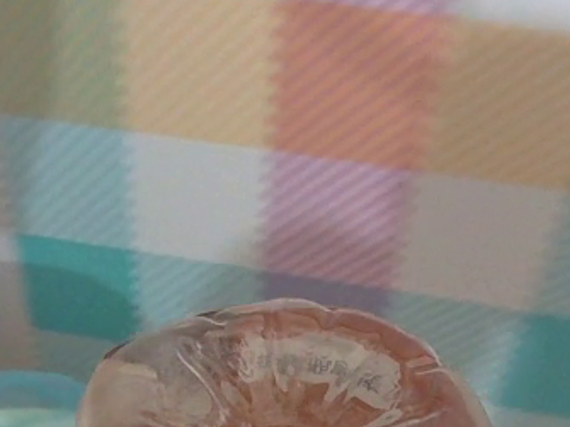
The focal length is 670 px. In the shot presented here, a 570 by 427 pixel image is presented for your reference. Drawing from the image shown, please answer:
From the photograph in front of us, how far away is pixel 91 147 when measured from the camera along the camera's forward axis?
421 millimetres

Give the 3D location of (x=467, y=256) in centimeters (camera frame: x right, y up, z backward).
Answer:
(11.4, -2.7, -41.7)

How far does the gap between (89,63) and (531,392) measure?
36.3 cm

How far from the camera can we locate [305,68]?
37.5cm

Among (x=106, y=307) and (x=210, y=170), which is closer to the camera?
(x=210, y=170)

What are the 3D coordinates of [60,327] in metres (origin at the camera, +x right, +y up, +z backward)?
(-0.171, -0.087, -0.503)

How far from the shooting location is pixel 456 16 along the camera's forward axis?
349 millimetres

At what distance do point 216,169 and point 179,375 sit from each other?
332 mm

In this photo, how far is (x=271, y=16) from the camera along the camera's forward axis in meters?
0.363

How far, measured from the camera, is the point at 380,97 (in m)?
0.376

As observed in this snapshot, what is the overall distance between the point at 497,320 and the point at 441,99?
158 millimetres

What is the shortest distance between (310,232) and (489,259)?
0.370 feet

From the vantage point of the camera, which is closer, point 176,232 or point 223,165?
point 223,165

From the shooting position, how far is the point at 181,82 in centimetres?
39.0

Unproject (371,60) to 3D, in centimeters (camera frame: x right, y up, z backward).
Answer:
(4.7, 8.2, -36.7)

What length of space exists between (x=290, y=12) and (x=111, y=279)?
226 mm

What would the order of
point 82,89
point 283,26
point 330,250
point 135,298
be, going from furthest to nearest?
1. point 135,298
2. point 330,250
3. point 82,89
4. point 283,26

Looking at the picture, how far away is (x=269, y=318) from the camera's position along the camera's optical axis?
99mm

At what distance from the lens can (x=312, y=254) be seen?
0.435 m

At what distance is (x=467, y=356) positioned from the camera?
1.493 ft

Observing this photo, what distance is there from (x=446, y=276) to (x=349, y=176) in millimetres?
93

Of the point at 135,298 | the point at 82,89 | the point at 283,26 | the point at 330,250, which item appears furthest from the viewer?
the point at 135,298

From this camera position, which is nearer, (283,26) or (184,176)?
(283,26)
